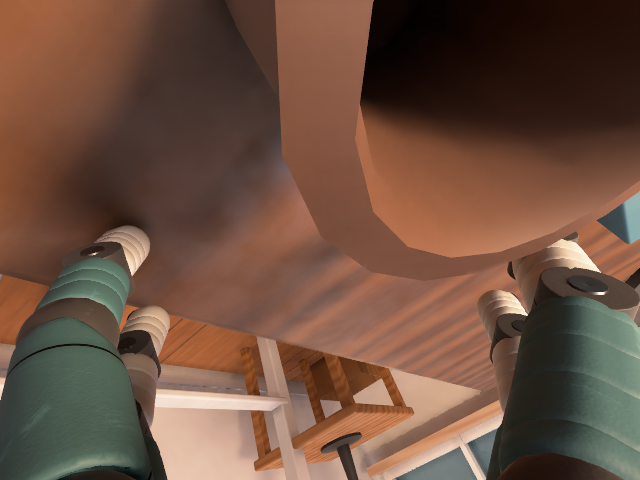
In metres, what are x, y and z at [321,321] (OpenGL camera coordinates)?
(0.001, -0.058, -0.236)

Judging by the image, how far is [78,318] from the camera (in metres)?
0.072

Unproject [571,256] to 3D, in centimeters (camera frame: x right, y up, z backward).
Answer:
(6.4, -0.4, -8.4)

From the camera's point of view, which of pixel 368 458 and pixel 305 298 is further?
pixel 368 458

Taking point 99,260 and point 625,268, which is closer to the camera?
point 99,260

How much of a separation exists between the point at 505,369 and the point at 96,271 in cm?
12.4

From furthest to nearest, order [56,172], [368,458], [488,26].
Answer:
1. [368,458]
2. [56,172]
3. [488,26]

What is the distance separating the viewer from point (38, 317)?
0.071 m

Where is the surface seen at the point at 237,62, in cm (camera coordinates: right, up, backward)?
(-2.5, 5.5, -10.2)

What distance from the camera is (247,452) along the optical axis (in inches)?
66.76

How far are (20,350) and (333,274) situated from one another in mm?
151

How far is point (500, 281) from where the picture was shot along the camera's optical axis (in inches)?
11.27

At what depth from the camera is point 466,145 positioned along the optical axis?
0.240 ft

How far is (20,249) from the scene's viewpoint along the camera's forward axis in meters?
0.123

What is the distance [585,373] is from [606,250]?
351 mm

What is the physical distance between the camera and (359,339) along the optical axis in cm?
27.8

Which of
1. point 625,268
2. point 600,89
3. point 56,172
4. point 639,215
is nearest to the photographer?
point 600,89

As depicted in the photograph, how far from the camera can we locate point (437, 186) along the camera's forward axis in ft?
0.209

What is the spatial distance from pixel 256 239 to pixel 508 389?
0.114 m

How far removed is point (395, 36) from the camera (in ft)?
0.352

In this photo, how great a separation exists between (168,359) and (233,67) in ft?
5.862

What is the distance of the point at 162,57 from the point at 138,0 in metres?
0.014

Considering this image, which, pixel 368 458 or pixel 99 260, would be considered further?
pixel 368 458
